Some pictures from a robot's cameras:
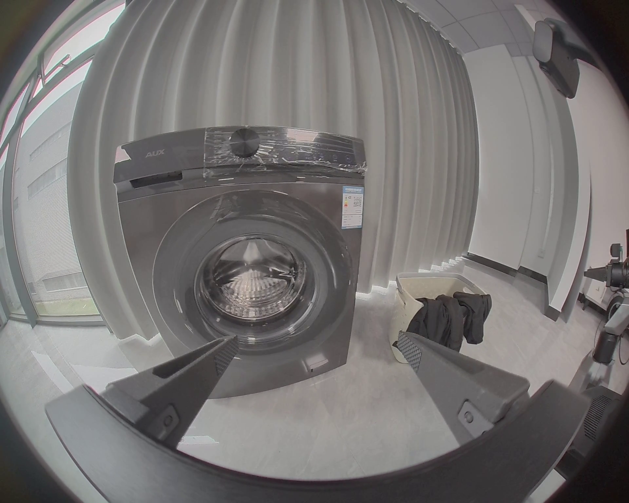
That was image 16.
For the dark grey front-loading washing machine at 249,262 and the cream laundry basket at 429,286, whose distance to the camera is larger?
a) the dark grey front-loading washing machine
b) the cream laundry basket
b
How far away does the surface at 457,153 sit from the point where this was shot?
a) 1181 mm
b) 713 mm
a
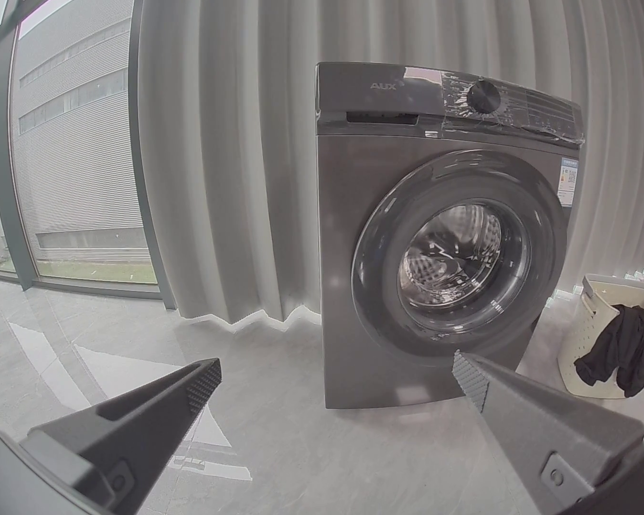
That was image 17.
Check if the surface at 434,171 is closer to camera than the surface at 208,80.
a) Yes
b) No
a
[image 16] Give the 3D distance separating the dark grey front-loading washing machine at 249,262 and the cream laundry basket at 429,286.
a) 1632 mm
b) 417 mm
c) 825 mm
c
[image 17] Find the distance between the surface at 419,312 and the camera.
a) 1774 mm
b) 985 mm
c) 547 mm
c
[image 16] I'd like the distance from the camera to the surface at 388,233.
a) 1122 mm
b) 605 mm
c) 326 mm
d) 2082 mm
a
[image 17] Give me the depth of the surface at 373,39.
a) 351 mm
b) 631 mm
b
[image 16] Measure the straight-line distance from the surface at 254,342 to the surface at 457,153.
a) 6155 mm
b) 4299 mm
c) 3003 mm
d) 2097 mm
d
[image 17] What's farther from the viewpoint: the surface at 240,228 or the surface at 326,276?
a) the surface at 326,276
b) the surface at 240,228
b
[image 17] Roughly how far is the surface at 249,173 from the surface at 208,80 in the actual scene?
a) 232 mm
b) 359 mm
b
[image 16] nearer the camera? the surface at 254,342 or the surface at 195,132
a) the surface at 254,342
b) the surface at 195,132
b
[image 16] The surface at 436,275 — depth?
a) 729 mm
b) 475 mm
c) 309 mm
a
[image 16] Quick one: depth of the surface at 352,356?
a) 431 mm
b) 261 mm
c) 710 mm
c
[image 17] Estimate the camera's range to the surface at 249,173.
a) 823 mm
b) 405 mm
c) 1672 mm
a
